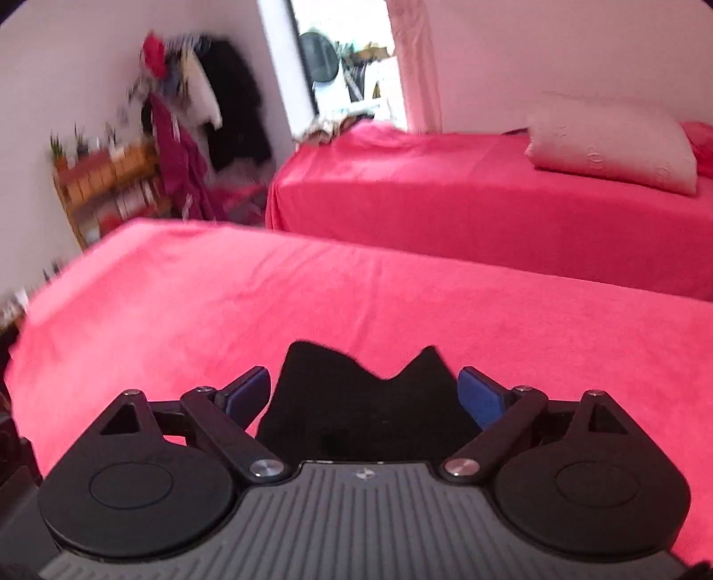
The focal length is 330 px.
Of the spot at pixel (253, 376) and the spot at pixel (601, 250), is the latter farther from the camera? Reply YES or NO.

YES

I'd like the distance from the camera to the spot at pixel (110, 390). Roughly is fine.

14 in

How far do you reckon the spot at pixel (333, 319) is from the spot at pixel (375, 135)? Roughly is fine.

38 in

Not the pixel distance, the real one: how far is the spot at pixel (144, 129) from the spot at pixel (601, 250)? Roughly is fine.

86 in

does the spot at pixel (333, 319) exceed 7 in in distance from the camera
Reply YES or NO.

YES

